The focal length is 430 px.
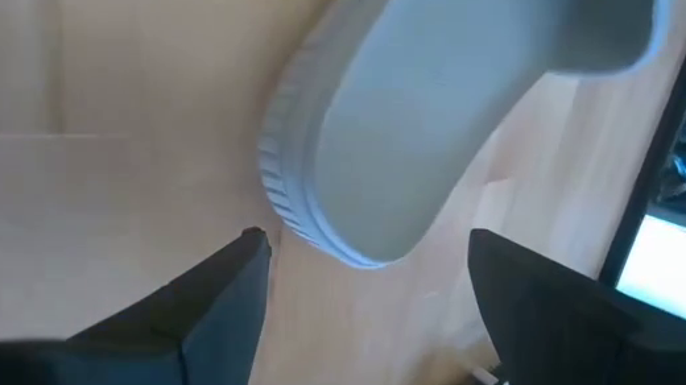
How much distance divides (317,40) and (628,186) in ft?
1.628

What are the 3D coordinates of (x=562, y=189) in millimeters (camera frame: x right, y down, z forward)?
(177, -3, 346)

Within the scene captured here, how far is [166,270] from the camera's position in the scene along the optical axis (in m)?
0.142

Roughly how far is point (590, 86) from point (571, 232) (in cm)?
15.8

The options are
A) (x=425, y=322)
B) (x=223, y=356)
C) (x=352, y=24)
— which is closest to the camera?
(x=223, y=356)

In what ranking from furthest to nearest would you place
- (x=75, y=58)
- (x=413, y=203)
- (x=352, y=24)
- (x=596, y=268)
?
(x=596, y=268) > (x=413, y=203) > (x=352, y=24) > (x=75, y=58)

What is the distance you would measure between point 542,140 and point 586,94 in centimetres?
6.0

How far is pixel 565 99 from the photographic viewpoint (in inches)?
11.32

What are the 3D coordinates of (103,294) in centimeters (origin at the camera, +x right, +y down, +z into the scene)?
(-7.4, 3.2, 13.2)

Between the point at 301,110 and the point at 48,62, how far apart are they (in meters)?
0.065

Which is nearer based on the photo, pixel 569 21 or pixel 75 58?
pixel 75 58

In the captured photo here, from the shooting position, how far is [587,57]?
193mm

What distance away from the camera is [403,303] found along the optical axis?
241mm

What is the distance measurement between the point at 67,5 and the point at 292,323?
0.462ft

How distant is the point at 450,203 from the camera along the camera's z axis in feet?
0.774

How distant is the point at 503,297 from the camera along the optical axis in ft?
0.288

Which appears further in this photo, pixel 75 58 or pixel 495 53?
pixel 495 53

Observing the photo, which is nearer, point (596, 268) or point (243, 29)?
point (243, 29)

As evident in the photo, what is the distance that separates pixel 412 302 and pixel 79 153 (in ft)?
0.619

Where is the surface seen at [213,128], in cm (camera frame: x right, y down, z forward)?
(-4.1, -2.0, 13.4)

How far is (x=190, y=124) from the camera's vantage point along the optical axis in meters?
0.130

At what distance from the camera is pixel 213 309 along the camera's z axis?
64 millimetres

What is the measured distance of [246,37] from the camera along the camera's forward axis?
0.131m
